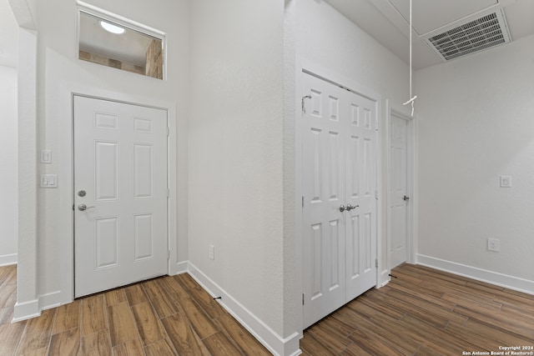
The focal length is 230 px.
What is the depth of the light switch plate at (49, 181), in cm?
204.0
